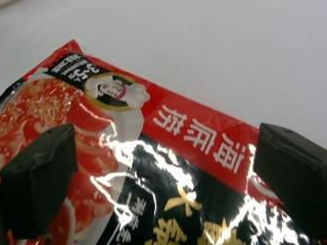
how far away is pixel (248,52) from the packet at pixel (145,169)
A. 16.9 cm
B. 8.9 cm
A
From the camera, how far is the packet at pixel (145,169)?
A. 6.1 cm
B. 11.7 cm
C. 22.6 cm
B
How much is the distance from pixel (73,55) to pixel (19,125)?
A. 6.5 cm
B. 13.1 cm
A
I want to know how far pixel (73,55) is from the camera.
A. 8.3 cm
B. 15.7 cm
B
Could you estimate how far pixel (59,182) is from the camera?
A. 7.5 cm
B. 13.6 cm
A
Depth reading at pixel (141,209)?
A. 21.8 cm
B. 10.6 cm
B
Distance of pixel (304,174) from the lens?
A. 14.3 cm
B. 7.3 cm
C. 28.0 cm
B
